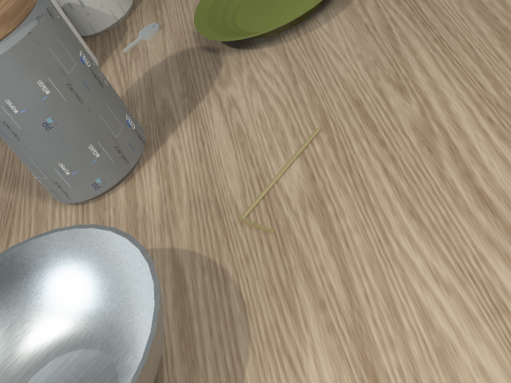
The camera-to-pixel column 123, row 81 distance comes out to 68.9 cm.
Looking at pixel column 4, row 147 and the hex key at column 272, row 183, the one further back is pixel column 4, row 147.
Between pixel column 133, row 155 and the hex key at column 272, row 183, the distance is 12.7 cm.
